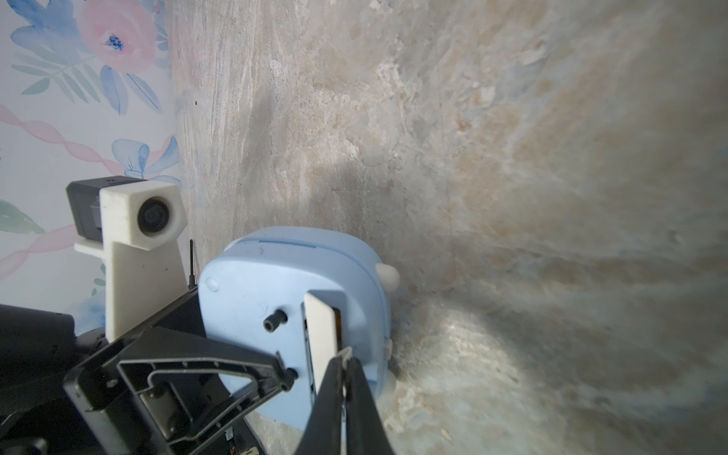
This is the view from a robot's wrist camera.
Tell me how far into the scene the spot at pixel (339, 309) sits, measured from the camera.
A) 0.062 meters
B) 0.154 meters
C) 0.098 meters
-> C)
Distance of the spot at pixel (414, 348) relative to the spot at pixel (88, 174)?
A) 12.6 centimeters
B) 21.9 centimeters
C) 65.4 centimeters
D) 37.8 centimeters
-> C)
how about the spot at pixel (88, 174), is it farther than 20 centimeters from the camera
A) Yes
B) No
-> A)
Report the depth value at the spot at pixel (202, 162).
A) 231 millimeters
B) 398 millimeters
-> B)
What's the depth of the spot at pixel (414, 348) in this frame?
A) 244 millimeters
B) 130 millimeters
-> B)
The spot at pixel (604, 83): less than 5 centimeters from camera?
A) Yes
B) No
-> B)
